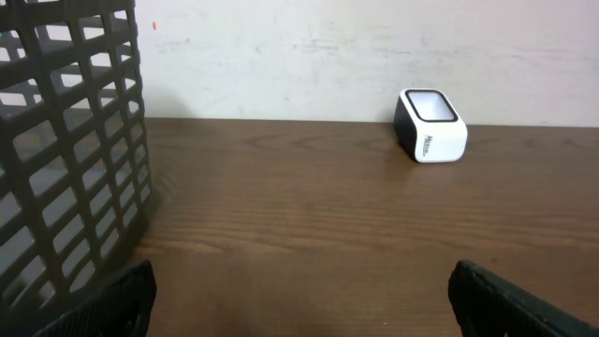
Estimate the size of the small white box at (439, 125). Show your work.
Physical size ≈ 11.4 cm
Edges: (394, 125), (465, 125)
Size in the image = 465 − 394 = 71 px
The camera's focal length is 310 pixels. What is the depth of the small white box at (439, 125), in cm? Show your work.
Distance = focal length × physical size ÷ size in the image = 310 × 11.4 ÷ 71 = 49.8 cm
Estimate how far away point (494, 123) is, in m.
0.65
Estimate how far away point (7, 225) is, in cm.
15.3
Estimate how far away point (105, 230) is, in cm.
24.8
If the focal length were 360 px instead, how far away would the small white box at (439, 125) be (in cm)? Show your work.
Distance = focal length × physical size ÷ size in the image = 360 × 11.4 ÷ 71 = 57.8 cm
